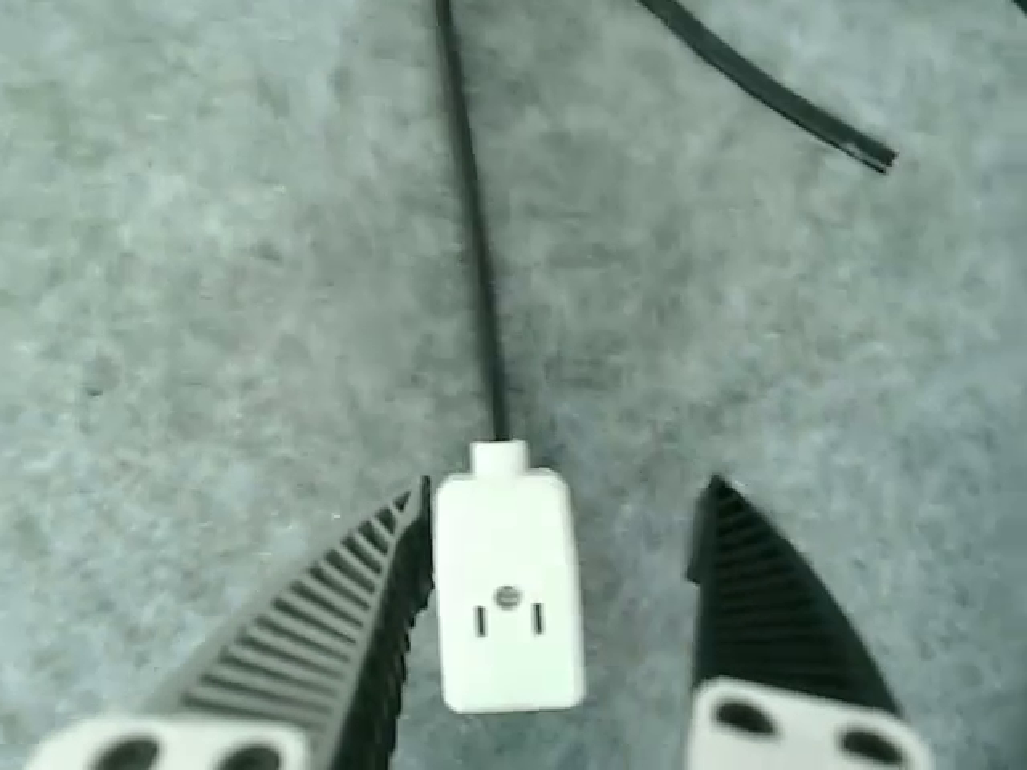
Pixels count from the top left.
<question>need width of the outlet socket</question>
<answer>0.024 metres</answer>
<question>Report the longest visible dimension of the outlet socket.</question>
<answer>0.045 metres</answer>
